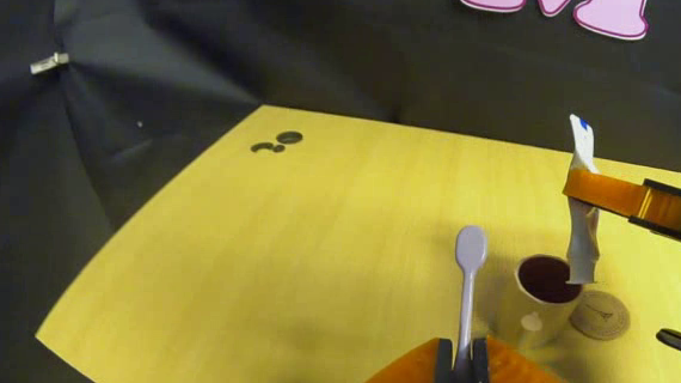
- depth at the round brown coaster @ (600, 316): 0.37 metres
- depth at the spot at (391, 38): 0.66 metres
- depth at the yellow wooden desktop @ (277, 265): 0.49 metres
